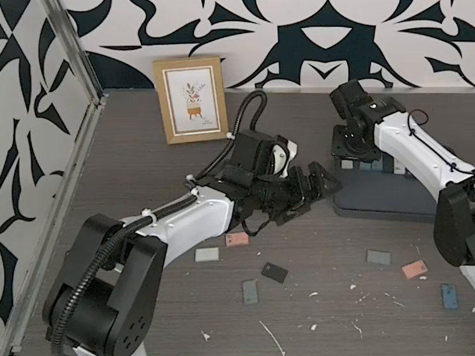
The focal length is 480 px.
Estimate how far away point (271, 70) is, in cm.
122.8
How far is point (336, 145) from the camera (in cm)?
98.4
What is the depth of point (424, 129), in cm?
76.9
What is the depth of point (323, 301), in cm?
89.3
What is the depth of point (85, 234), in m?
0.501
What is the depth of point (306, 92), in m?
1.243
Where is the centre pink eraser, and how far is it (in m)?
(417, 268), 0.927 m
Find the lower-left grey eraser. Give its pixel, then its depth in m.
(249, 287), 0.901 m
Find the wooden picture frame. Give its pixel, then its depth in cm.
(194, 100), 108.1 cm
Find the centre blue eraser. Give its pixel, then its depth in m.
(449, 291), 0.895 m
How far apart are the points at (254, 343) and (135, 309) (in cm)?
42.7
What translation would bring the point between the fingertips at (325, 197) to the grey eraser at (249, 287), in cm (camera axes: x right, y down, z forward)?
-14.1, 16.9, 0.1
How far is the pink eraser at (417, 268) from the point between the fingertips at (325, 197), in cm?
22.7
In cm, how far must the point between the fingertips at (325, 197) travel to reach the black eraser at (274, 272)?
18.0
